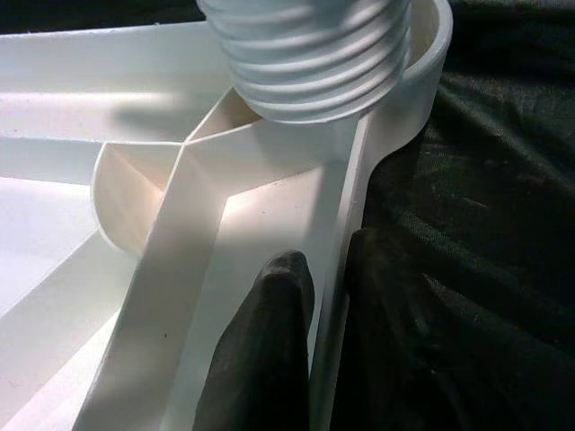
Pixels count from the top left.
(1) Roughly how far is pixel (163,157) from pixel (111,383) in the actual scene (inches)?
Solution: 3.2 inches.
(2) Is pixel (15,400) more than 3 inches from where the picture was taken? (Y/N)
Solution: Y.
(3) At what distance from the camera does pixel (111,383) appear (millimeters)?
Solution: 102 millimeters.
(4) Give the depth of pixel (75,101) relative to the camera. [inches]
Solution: 8.6 inches.
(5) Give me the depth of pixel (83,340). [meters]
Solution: 0.141 meters.
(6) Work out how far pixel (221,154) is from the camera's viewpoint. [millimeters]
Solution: 139 millimeters.
